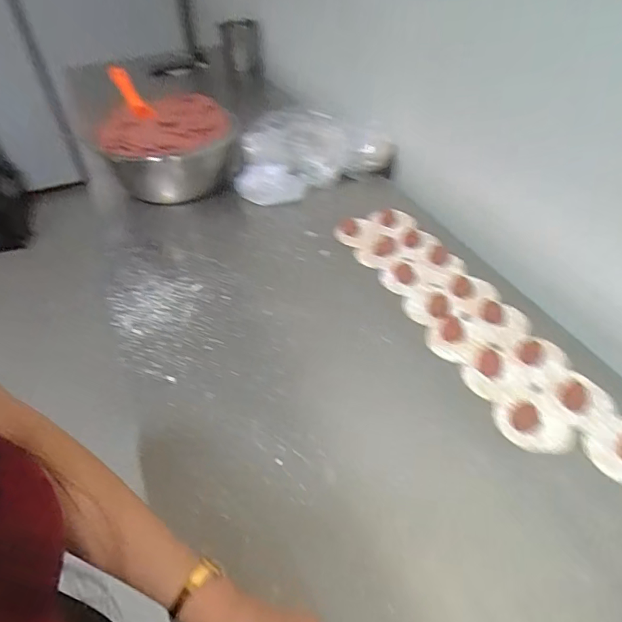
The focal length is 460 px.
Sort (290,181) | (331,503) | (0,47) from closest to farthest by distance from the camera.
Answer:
(331,503) → (290,181) → (0,47)

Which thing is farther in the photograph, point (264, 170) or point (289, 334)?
point (264, 170)

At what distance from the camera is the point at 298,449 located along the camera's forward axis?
55.6cm

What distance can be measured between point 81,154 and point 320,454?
90.63 inches

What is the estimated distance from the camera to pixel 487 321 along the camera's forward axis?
0.683 m

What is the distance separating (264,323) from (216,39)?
155.2cm

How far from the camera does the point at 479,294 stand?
718 millimetres

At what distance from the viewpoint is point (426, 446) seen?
55.2 centimetres

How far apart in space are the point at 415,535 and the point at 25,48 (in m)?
2.723

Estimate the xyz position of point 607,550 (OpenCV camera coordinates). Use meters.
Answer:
(0.294, 0.238, 0.457)

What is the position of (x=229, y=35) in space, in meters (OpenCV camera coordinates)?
(-0.298, -1.011, 1.694)

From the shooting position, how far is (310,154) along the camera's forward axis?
1036 millimetres

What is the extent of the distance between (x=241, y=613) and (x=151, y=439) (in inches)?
10.10

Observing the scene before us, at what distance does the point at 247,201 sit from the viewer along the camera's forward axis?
38.60 inches

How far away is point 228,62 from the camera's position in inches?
70.39

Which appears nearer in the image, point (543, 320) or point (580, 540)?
point (580, 540)

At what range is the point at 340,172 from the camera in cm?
100.3

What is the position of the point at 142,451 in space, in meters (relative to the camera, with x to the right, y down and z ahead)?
(-0.202, 0.169, 0.554)

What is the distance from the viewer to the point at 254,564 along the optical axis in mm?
480

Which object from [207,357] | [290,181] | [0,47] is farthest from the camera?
[0,47]

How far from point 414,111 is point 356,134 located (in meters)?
0.125

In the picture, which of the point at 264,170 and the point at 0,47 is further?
the point at 0,47

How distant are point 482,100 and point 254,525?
2.036 feet
